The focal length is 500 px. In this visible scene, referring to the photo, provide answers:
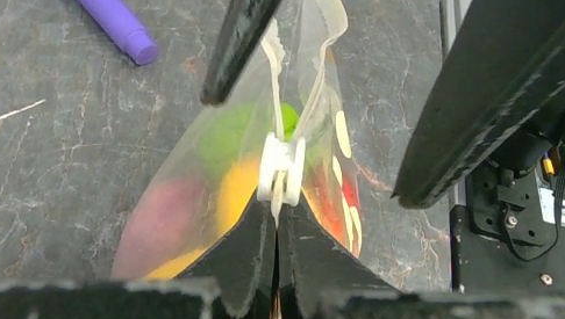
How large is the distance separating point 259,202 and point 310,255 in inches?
1.36

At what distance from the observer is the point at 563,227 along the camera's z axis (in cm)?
46.3

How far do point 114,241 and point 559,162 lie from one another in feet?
1.40

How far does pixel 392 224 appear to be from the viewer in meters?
0.43

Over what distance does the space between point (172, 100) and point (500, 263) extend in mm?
320

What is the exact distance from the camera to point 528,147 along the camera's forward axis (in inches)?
17.54

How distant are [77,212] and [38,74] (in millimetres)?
146

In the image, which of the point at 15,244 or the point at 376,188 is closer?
the point at 15,244

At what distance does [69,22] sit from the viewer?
48.5cm

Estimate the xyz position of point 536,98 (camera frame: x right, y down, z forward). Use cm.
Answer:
(5.0, -1.2, 9.7)

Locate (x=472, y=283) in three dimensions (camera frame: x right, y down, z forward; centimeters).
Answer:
(15.4, 10.1, 41.3)

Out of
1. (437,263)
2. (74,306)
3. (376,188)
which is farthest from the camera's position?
(376,188)

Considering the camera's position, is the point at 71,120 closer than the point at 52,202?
No

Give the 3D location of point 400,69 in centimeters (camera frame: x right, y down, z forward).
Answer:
(13.0, -10.1, 55.1)

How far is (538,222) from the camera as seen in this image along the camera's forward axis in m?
0.45

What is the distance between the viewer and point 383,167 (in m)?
0.47

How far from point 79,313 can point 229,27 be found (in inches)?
2.98

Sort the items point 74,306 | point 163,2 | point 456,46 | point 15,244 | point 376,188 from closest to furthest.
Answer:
1. point 74,306
2. point 456,46
3. point 15,244
4. point 376,188
5. point 163,2

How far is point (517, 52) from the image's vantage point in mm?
98

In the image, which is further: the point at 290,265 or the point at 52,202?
the point at 52,202

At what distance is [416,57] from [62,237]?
0.41 metres

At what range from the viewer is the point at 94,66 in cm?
46.1

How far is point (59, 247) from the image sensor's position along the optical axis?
360 mm
